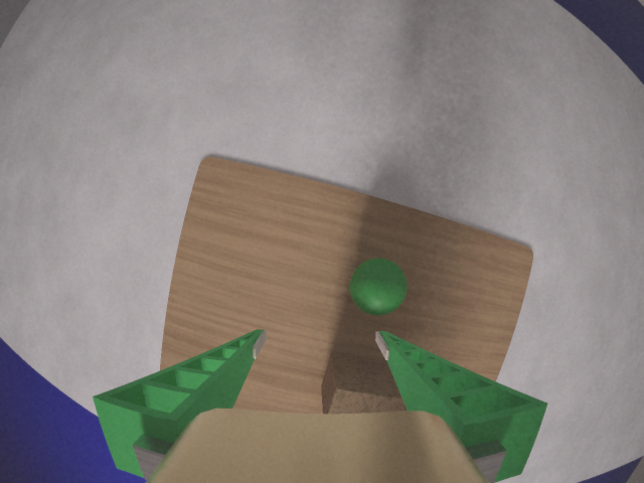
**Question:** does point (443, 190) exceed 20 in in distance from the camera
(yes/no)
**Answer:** no

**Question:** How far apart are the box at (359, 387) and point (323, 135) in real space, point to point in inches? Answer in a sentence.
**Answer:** I'd say 7.7 in.

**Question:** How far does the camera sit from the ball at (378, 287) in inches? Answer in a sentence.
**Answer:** I'd say 7.6 in.

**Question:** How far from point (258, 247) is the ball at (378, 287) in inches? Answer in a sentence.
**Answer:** They're about 4.0 in apart.

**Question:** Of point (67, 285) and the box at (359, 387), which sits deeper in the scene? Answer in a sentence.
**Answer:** Point (67, 285), it's more distant.

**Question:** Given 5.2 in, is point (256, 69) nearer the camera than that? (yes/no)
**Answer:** no

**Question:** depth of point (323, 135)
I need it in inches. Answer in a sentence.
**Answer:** It's roughly 9.2 in from the lens.

